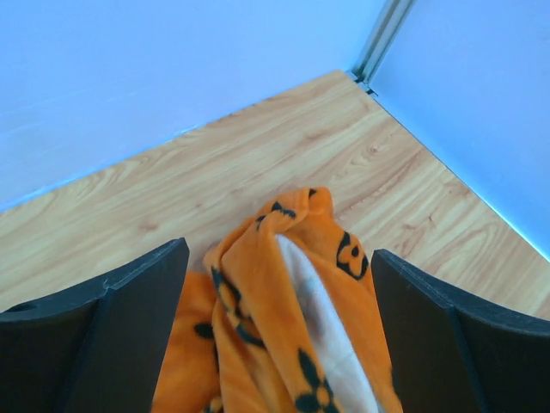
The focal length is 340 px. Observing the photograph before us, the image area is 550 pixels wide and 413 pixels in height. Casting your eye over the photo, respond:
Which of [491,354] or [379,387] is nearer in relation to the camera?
[491,354]

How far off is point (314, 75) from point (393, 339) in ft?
1.59

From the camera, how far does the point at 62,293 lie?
0.278 feet

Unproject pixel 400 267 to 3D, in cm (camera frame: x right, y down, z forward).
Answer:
(4.2, 2.0, 11.6)

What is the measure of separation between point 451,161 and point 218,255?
45.7cm

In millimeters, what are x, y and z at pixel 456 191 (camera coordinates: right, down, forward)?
(256, -26, 483)

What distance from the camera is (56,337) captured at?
0.06 meters

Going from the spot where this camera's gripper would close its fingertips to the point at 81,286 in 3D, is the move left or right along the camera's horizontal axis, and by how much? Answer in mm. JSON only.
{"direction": "left", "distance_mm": 53}

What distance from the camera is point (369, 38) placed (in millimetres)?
548

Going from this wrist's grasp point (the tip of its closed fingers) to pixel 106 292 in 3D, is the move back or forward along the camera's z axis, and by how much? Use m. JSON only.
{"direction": "back", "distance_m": 0.064}

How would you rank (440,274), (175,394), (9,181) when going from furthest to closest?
(440,274) > (9,181) > (175,394)

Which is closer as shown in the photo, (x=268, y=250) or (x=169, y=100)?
(x=268, y=250)

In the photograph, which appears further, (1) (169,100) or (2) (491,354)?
(1) (169,100)

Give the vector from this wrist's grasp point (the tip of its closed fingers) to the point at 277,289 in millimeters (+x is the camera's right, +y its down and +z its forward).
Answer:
(-2, 42, 105)

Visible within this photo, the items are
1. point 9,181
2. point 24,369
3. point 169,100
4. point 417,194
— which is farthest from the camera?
point 417,194

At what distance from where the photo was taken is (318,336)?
255 mm

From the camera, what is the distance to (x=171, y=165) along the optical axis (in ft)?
1.27

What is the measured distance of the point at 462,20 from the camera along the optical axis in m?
0.46

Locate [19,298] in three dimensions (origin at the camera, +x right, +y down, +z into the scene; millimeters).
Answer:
(-225, 76, 285)

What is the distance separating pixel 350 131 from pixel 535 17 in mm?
254

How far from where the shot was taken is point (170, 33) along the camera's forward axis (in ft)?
0.98

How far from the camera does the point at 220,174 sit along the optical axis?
15.71 inches

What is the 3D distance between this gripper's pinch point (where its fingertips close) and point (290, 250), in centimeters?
13.0

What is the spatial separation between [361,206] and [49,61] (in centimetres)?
34.5

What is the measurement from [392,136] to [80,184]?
42.1 centimetres

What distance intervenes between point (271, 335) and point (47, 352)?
0.647ft

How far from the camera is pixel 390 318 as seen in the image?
0.12 meters
